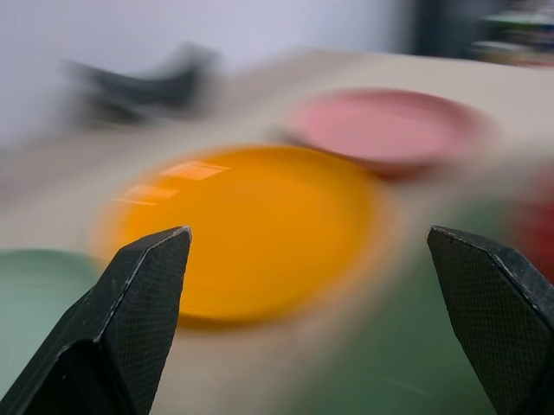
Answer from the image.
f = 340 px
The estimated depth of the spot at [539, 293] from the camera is 0.063 m.
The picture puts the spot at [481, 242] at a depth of 0.079 m.
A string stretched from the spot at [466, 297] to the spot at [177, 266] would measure 0.072 m.
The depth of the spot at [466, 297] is 0.081 m.
